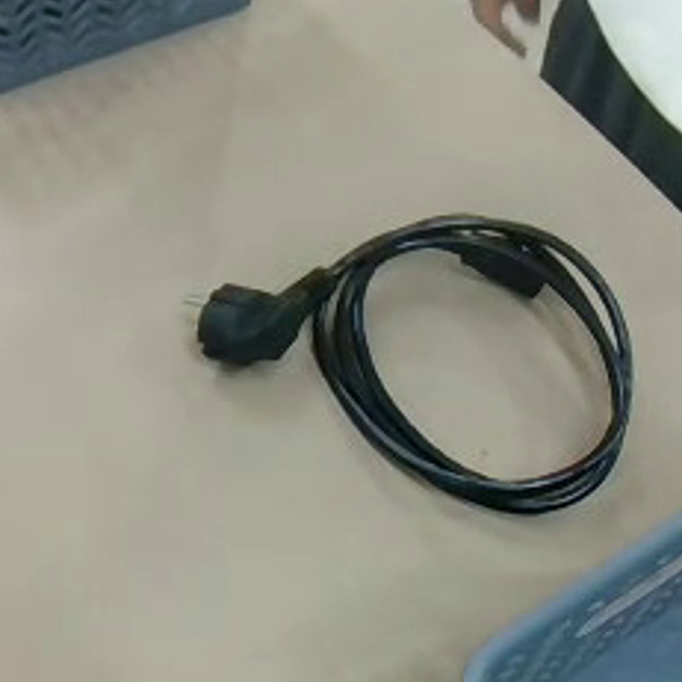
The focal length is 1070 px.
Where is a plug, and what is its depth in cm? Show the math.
Pixel: (249, 326)
Opposite edges: (197, 332), (311, 313)
Size in the image = √((311 − 197)² + (332 − 313)²) = 116 px
Physical size ≈ 5.3 cm
Depth = focal length × physical size ÷ size in the image = 1070 × 5.3 ÷ 116 = 48.9 cm
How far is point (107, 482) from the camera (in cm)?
47.3
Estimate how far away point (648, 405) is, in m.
0.502
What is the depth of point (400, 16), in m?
0.636
